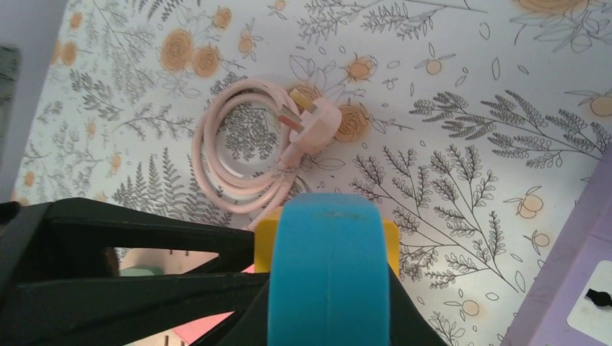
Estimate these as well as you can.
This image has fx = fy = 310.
estimated depth of the spot at pixel (331, 222): 70 mm
estimated depth of the spot at pixel (320, 58): 229 mm
estimated depth of the spot at pixel (72, 231): 110 mm
estimated depth of the spot at pixel (457, 299): 185 mm
